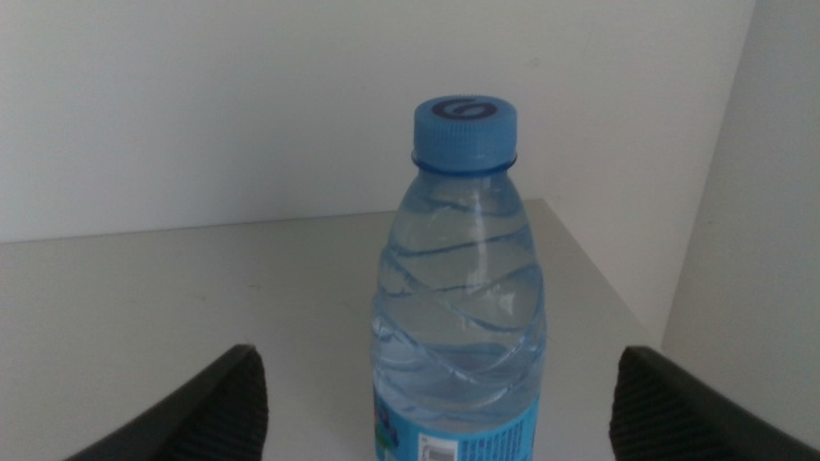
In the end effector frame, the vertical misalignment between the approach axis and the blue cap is 4.1 centimeters up.
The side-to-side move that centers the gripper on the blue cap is 0.9 centimeters right.
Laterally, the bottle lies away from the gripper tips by 1.0 centimeters right.
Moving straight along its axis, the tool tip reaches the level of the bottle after 7.2 centimeters.
